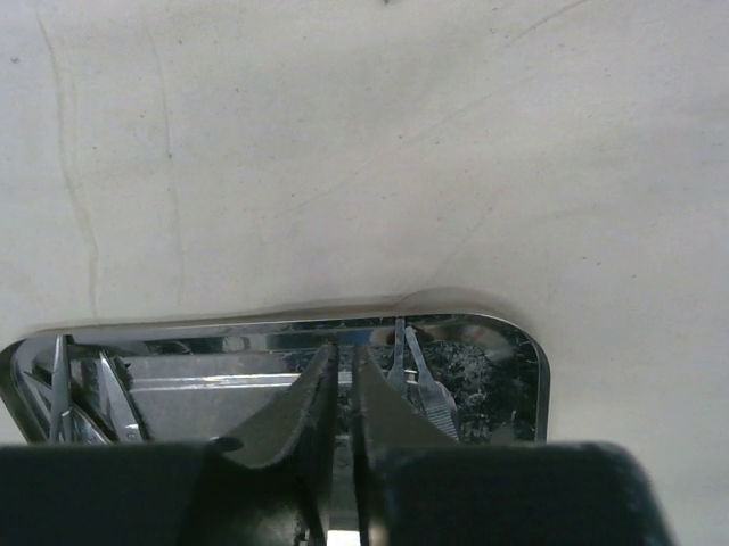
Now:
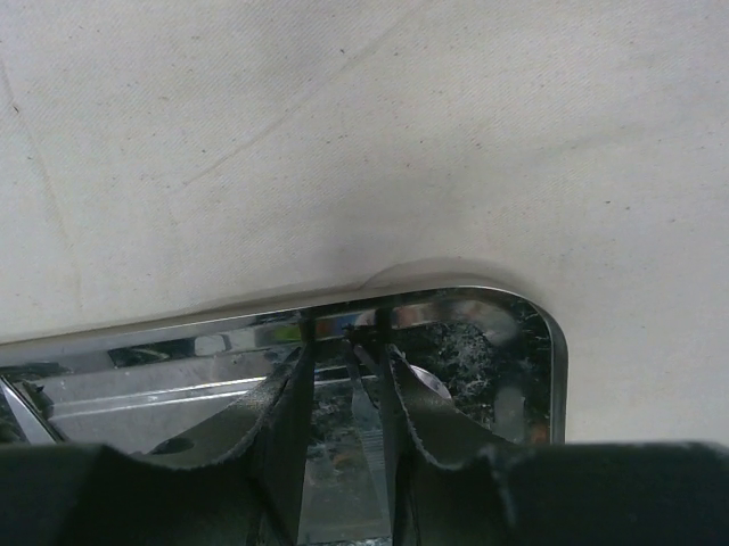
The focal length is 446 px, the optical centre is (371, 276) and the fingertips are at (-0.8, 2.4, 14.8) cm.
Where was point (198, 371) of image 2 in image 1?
[256, 363]
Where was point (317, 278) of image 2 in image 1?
[362, 294]
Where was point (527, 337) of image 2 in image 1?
[520, 360]
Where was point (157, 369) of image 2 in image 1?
[224, 358]
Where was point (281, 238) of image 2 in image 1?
[340, 262]
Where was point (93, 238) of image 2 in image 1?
[200, 250]
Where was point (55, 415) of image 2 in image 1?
[134, 388]
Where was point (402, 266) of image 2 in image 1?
[427, 294]
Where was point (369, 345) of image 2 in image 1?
[395, 355]
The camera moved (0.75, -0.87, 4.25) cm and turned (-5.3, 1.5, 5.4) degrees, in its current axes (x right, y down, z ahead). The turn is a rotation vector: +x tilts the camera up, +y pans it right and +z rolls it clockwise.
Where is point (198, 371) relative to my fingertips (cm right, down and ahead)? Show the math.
In image 1: (256, 363)
Lens distortion: small
With the camera's turn undone = (256, 363) rotated by (5.3, -1.5, -5.4) degrees = (252, 332)
Parallax in x = 252 - 198 = 54 px
Pixels from centre = 252 - 371 = -119 px
Depth = (focal length * move right - pixels from centre * move ahead) / parallax = (446 * 0.75 - (-119) * 4.25) / 54 = (334.5 - (-505.75)) / 54 = 840.25 / 54 = 15.6 cm
Right of the camera = (x - centre x) * depth / focal length = (198 - 371) * 15.6 / 446 = -6.1 cm
Down from the camera = (y - centre y) * depth / focal length = (371 - 276) * 15.6 / 446 = 3.3 cm
From the fingertips = (right, down, depth) - fingertips = (-6.1, 3.3, 15.6) - (-0.8, 2.4, 14.8) = (-5.3, 0.9, 0.8) cm
Between the fingers? no
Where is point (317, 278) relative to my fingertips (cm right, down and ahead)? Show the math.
In image 1: (362, 294)
Lens distortion: small
With the camera's turn undone = (362, 294) rotated by (5.3, -1.5, -5.4) degrees = (350, 254)
Parallax in x = 350 - 317 = 33 px
Pixels from centre = 350 - 371 = -21 px
Depth = (focal length * move right - pixels from centre * move ahead) / parallax = (446 * 0.75 - (-21) * 4.25) / 33 = (334.5 - (-89.25)) / 33 = 423.75 / 33 = 12.8 cm
Right of the camera = (x - centre x) * depth / focal length = (317 - 371) * 12.8 / 446 = -1.5 cm
Down from the camera = (y - centre y) * depth / focal length = (278 - 276) * 12.8 / 446 = 0.1 cm
From the fingertips = (right, down, depth) - fingertips = (-1.5, 0.1, 12.8) - (-0.8, 2.4, 14.8) = (-0.7, -2.3, -2.0) cm
Between the fingers? no
